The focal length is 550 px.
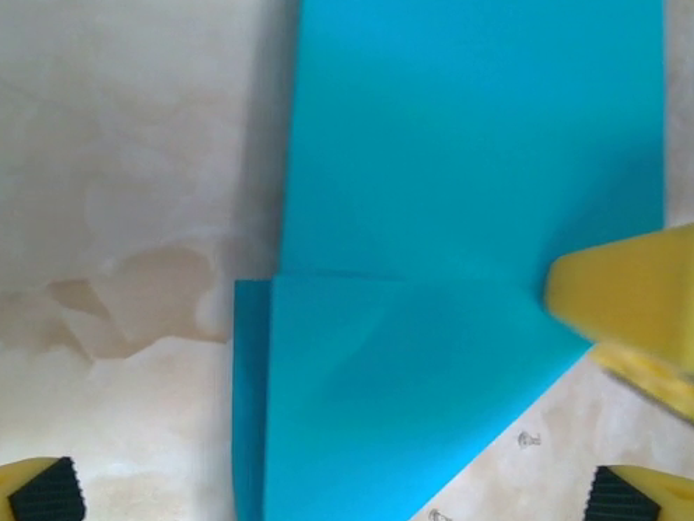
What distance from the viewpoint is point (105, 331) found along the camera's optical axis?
0.131m

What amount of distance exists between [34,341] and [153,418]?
3.4cm

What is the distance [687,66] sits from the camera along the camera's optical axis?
0.303 metres

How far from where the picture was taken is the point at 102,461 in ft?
0.424

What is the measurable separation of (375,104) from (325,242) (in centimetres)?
4.1

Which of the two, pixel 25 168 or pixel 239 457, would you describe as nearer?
pixel 25 168

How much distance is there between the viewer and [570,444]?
0.780 feet

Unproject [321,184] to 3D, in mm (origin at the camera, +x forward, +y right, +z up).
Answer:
(150, -7, 20)

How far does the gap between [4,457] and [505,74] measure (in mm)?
162

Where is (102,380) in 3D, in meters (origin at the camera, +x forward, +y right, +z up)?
(0.130, -0.059, -0.029)

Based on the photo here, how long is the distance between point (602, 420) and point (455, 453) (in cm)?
14.5

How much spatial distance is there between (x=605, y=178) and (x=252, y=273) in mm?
106

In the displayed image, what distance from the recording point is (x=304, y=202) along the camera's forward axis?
0.488 feet

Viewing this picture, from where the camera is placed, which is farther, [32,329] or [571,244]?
[571,244]

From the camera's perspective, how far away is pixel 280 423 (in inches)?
5.36

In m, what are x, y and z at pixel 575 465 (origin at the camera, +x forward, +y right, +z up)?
(0.240, 0.101, -0.090)

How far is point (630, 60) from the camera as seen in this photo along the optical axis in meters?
0.171

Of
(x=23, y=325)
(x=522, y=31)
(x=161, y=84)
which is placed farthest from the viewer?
(x=522, y=31)

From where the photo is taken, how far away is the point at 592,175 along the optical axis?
162mm

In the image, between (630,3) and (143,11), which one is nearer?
(143,11)

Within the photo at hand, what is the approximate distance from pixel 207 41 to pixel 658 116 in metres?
0.134

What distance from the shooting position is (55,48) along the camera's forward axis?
12.7 centimetres

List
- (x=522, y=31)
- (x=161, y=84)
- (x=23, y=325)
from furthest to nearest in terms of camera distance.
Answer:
(x=522, y=31) → (x=161, y=84) → (x=23, y=325)
